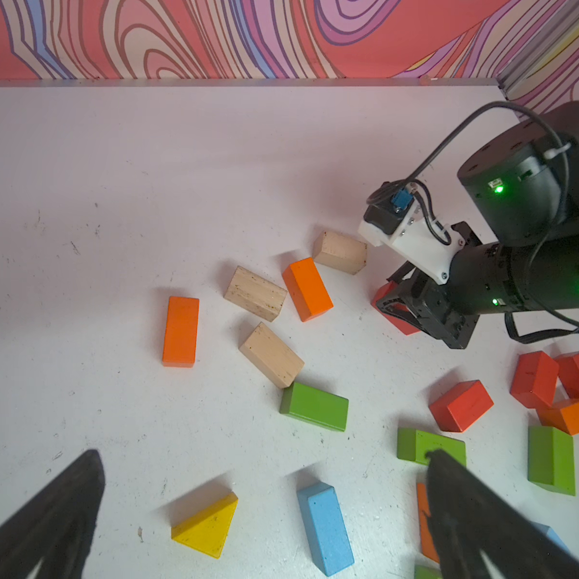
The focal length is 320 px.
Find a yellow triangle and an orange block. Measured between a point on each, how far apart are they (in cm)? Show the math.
Yellow triangle: at (201, 531), depth ≈ 26.0 cm
Orange block: at (311, 298), depth ≈ 35.6 cm
Gap across the image ≈ 20.0 cm
Depth gap = 35.6 − 26.0 = 9.6 cm
Total distance = √(gap across the image² + depth gap²) = √(20.0² + 9.6²) = 22.2 cm
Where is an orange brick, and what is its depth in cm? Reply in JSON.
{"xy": [572, 417], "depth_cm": 38.4}
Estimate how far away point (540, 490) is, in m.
0.374
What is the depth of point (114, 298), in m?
0.329
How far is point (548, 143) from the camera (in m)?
0.195
